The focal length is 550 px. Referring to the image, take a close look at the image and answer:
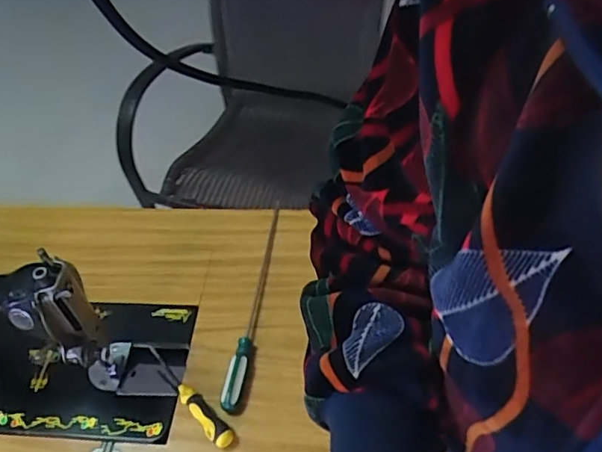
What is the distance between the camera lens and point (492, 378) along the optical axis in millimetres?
264

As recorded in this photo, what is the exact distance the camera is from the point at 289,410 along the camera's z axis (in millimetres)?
595

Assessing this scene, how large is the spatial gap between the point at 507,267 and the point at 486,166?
4.8 centimetres

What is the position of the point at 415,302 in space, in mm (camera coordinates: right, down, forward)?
(76, 51, 364)

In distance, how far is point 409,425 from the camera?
0.317 m

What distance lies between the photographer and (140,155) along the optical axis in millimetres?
1527

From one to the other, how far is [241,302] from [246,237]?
4.52 inches

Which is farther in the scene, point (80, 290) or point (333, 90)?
point (333, 90)

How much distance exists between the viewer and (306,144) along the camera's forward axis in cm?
157.7

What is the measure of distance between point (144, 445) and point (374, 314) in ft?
1.219

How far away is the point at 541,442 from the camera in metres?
0.255

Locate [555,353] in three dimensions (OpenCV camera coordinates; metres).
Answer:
(0.106, 0.053, 0.229)

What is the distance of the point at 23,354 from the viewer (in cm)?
68.3

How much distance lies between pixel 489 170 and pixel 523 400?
0.348 ft

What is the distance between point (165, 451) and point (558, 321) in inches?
18.74

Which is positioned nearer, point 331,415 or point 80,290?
point 331,415

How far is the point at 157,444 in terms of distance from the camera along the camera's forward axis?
0.587 metres

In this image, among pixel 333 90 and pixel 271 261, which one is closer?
pixel 271 261

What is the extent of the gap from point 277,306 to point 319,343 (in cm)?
32.7

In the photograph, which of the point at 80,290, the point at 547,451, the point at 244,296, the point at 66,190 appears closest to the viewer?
the point at 547,451

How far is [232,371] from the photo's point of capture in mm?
613

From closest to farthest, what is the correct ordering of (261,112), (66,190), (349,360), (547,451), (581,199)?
1. (581,199)
2. (547,451)
3. (349,360)
4. (66,190)
5. (261,112)

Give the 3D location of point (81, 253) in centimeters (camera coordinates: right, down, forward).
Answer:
(-31.7, 4.0, 78.9)
